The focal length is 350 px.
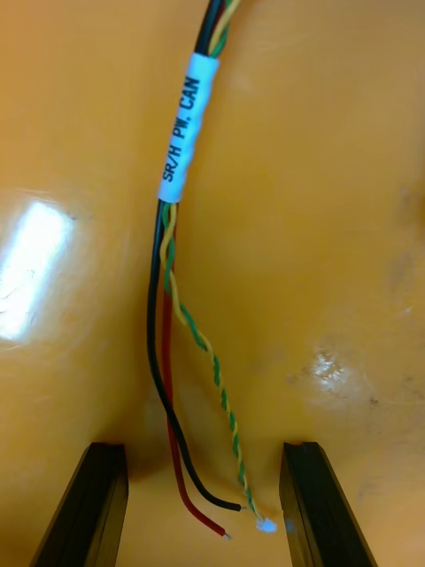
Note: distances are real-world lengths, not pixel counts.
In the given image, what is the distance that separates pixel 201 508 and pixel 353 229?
0.098 meters

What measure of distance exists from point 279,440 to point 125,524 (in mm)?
61

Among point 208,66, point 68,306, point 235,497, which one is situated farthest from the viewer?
point 235,497

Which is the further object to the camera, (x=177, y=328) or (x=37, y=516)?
(x=37, y=516)

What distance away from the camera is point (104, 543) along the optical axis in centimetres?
8.0

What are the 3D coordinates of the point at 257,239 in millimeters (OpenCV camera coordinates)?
(11, -9, 74)

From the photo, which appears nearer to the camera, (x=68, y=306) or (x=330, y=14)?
(x=330, y=14)

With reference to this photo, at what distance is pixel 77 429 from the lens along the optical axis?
9.6 cm

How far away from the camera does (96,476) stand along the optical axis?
0.086 m

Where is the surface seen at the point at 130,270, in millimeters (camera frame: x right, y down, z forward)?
(-16, -3, 76)

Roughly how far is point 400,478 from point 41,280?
11.8 centimetres

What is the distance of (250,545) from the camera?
0.394ft

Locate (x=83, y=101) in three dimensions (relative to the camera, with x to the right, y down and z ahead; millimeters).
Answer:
(-22, -33, 62)

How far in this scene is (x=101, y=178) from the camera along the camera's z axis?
68 mm

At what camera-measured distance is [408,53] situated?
0.060 metres

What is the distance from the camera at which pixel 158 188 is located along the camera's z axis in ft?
0.217

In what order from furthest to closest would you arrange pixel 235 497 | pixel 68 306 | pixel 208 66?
pixel 235 497, pixel 68 306, pixel 208 66

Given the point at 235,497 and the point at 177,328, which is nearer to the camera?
the point at 177,328

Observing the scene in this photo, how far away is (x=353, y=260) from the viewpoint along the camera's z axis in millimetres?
76

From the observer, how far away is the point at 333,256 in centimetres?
7.6

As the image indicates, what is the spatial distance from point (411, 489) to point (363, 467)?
2.0 centimetres

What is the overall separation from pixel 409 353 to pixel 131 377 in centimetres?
7.0

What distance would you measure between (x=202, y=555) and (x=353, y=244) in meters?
0.120
